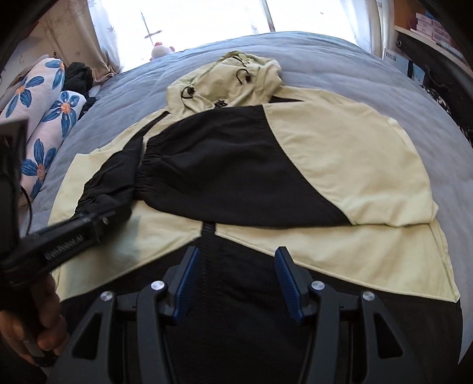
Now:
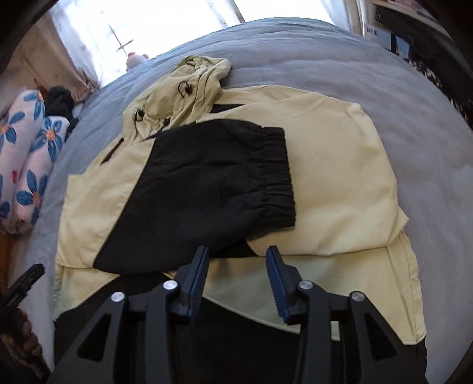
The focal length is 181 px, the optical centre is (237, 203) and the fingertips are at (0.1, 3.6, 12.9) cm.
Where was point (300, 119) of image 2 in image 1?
[357, 122]
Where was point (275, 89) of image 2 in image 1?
[330, 94]
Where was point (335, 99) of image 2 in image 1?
[377, 112]
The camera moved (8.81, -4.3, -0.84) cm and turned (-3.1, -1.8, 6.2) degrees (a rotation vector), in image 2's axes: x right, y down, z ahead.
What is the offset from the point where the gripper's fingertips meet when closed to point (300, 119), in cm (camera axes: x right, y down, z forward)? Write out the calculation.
Match in image 1: (357, 122)
Lens distortion: too large to triangulate
Estimated depth ~ 19.9 cm
Right of the camera ~ 8.0 cm
Down from the camera ~ -10.5 cm
Offset = (right, down, depth) - fingertips = (8.0, -10.5, 19.9) - (0.1, 3.6, 12.9) = (7.9, -14.1, 7.0) cm
Between the fingers? no
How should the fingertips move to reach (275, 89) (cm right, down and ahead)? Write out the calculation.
Match in image 1: (330, 94)
Lens distortion: too large to triangulate
Estimated depth ~ 23.8 cm
Right of the camera ~ 6.0 cm
Down from the camera ~ -17.8 cm
Offset = (right, down, depth) - fingertips = (6.0, -17.8, 23.8) - (0.1, 3.6, 12.9) = (5.9, -21.4, 10.9) cm
Between the fingers? no
